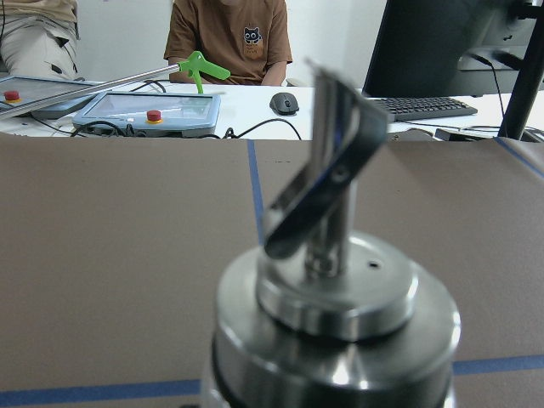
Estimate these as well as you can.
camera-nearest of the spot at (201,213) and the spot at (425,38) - the spot at (201,213)
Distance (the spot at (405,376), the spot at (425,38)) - 648 mm
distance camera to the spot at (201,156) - 526 mm
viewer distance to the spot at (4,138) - 533 mm
